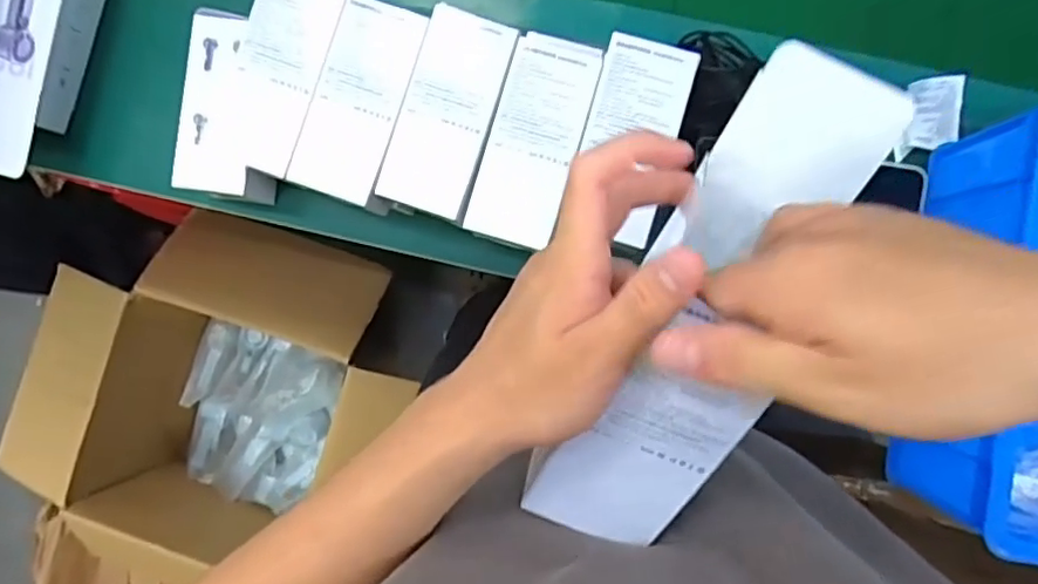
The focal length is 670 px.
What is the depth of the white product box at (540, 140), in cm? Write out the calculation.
Edges: (565, 40), (503, 241)
True size ≈ 17.1 cm
Size in the image = sqrt((565 - 503)^2 + (241 - 40)^2) = 210 px
Depth = focal length * true size / size in the image = 670 * 17.1 / 210 = 54.6 cm
